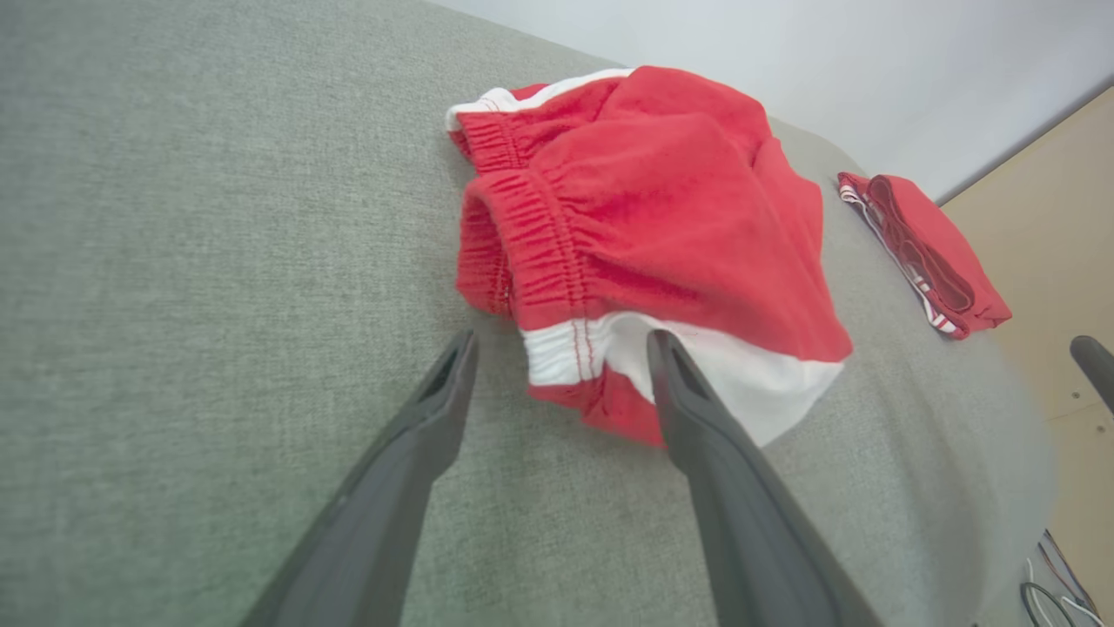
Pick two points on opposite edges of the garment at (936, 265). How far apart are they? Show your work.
Actual size: about 16.5 cm
Edge pixels: (874, 177), (981, 329)
Apparent size = sqrt((981 - 874)^2 + (329 - 177)^2) = 186 px
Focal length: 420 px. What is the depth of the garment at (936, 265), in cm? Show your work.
Distance from the camera = focal length * actual size / apparent size = 420 * 16.5 / 186 = 37.3 cm
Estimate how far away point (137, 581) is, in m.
0.09
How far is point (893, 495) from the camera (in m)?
0.22
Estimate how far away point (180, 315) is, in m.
0.11
